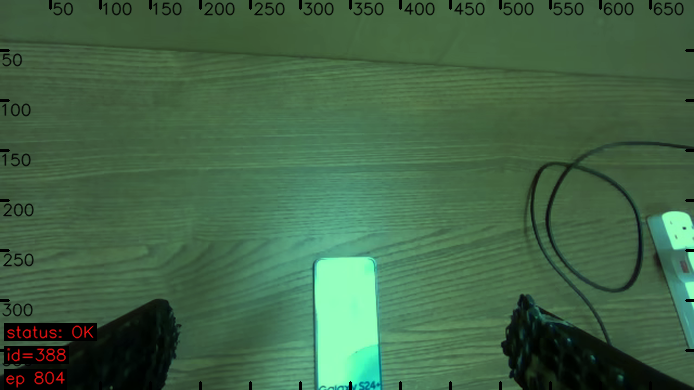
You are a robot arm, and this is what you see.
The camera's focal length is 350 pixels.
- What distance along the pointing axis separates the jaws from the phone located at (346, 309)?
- The fingertips would draw level with the phone located at (346, 309) after a forward move of 24.3 centimeters.
